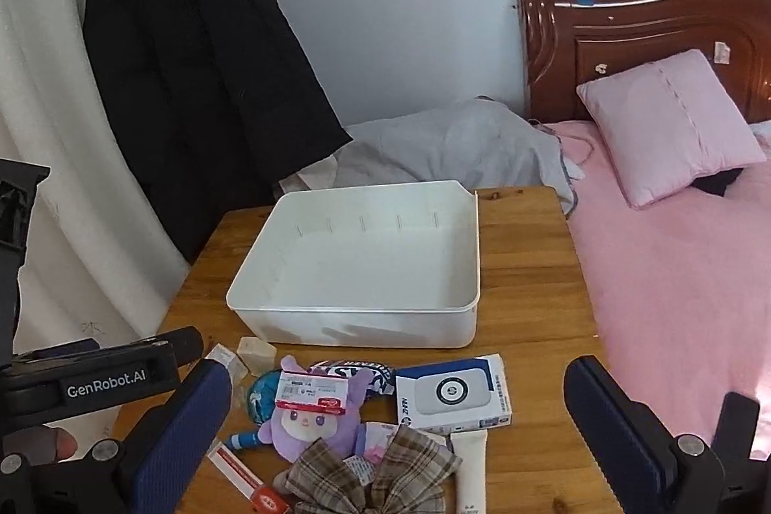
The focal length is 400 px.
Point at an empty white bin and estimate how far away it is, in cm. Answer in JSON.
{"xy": [362, 329], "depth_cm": 45.6}
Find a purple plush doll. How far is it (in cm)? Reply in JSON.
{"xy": [307, 427], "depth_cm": 35.6}
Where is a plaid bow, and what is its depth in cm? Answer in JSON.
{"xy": [375, 495], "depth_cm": 31.6}
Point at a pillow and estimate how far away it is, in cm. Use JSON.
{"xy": [671, 125], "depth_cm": 71.0}
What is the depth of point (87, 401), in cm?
11.4
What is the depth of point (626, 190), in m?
0.773
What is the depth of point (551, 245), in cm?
57.2
